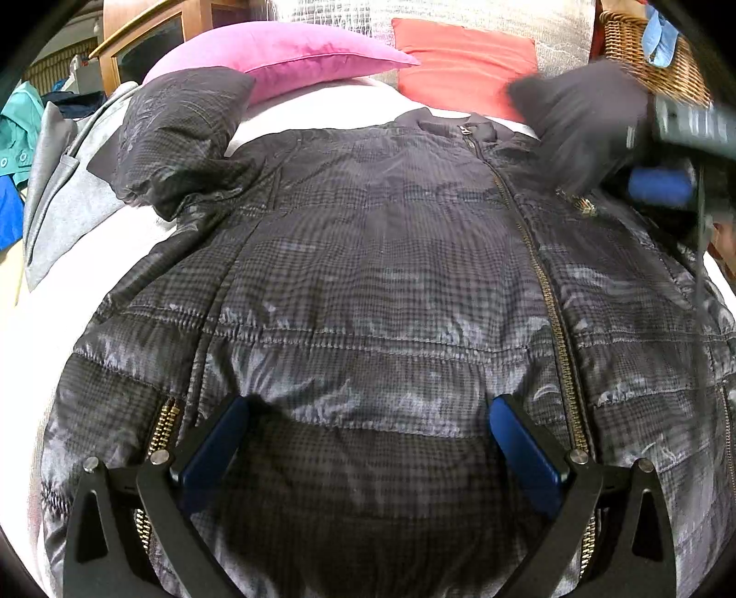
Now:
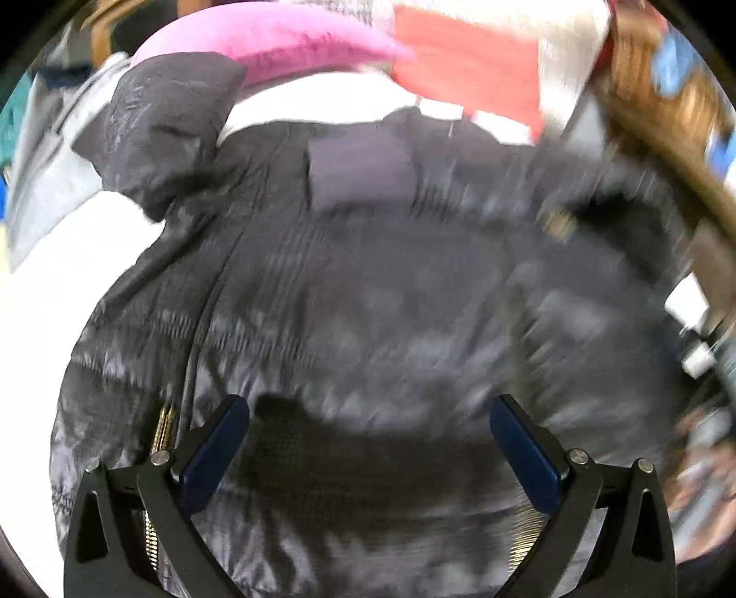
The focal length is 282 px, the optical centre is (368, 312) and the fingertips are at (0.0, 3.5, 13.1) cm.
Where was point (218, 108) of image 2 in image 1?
[227, 114]
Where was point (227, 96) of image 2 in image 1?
[236, 105]
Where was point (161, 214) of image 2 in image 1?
[172, 211]
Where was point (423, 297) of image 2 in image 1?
[448, 278]
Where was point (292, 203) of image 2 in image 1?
[308, 198]
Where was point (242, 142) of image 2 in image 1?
[253, 150]
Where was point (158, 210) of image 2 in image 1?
[169, 207]
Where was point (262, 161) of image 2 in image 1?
[275, 166]
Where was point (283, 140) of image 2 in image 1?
[295, 147]
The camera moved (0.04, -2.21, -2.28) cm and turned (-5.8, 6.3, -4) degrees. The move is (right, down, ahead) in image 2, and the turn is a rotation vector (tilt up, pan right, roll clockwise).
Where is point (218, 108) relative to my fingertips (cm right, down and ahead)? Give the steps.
Same point in image 1: (227, 114)
Lens distortion: too large to triangulate
Estimated depth ≈ 15.2 cm
Right of the camera ≈ -11.6 cm
Down from the camera ≈ -15.9 cm
From the fingertips = (right, down, depth) − fingertips = (-11.6, -15.9, 15.2) − (0.0, 3.5, 13.1) = (-11.6, -19.4, 2.1) cm
Between the fingers? no
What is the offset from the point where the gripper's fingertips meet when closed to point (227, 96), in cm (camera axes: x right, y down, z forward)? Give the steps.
Same point in image 1: (236, 105)
Lens distortion: too large to triangulate
Estimated depth ≈ 15.6 cm
Right of the camera ≈ -11.4 cm
Down from the camera ≈ -17.6 cm
From the fingertips = (right, down, depth) − fingertips = (-11.4, -17.6, 15.6) − (0.0, 3.5, 13.1) = (-11.4, -21.1, 2.5) cm
Between the fingers? no
